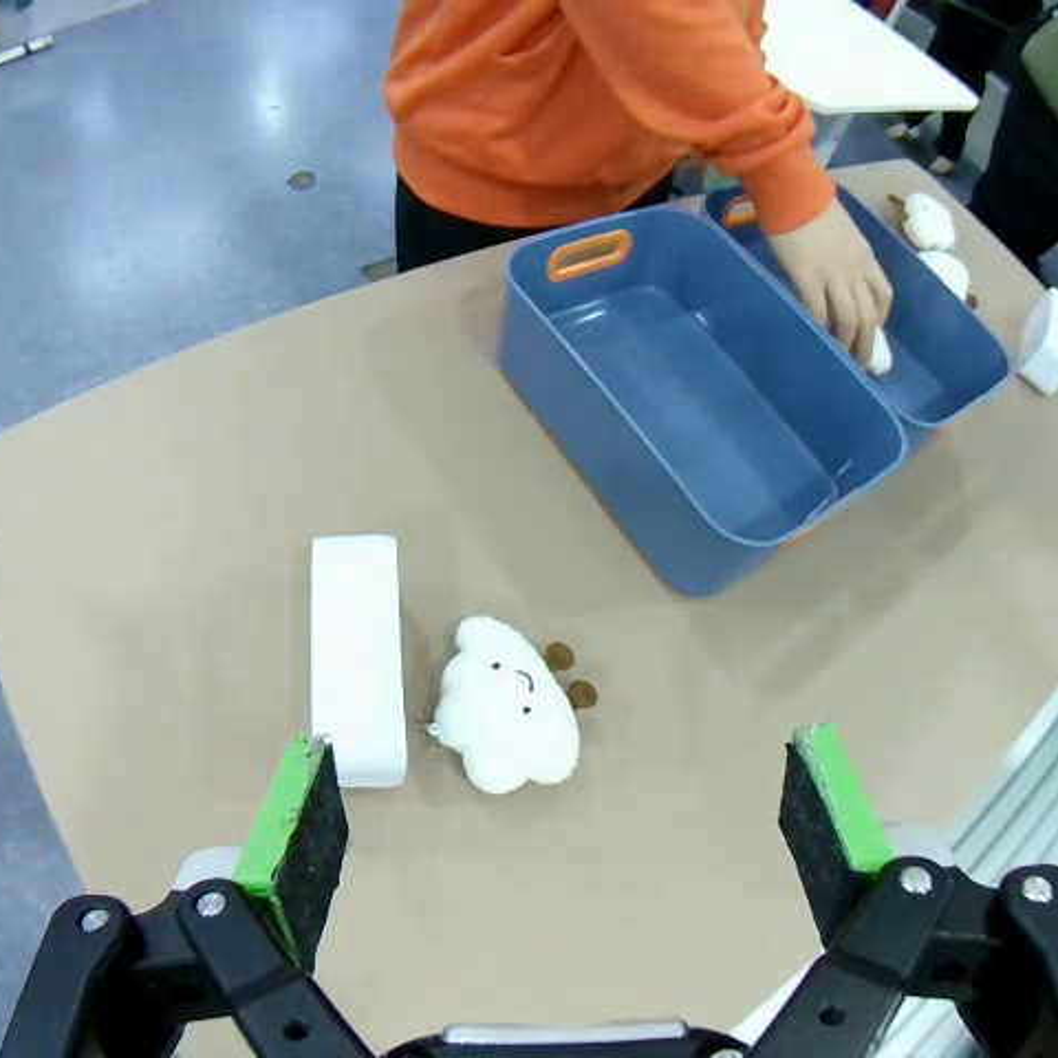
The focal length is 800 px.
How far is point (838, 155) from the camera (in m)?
2.408
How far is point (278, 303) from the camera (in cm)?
172.9
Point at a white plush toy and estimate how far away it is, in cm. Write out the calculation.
Location: (505, 715)
Opposite edges: (455, 660), (560, 781)
Span in the image = √((560 - 455)² + (781 - 660)²) = 160 px
True span ≈ 9.2 cm
Depth = focal length · true span / span in the image = 800 · 9.2 / 160 = 46.0 cm
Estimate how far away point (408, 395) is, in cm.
57.3
